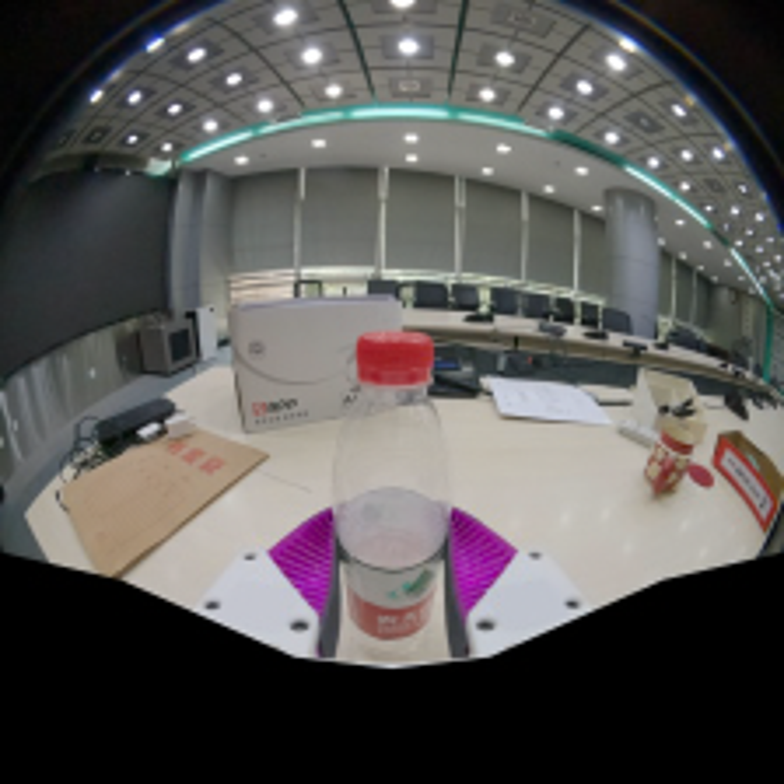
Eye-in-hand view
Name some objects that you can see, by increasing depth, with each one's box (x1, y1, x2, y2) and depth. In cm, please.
1. white box: [228, 294, 402, 430], 49.9 cm
2. white paper sheet: [490, 378, 612, 424], 66.2 cm
3. black office chair: [602, 308, 634, 336], 281.6 cm
4. black office chair: [413, 280, 448, 308], 452.4 cm
5. black office chair: [368, 280, 399, 298], 452.7 cm
6. black office chair: [490, 287, 518, 315], 459.7 cm
7. black office chair: [294, 280, 322, 298], 460.5 cm
8. black office chair: [452, 284, 480, 312], 472.8 cm
9. black office chair: [522, 294, 553, 318], 490.1 cm
10. black office chair: [553, 298, 574, 326], 509.3 cm
11. black office chair: [581, 301, 598, 329], 511.2 cm

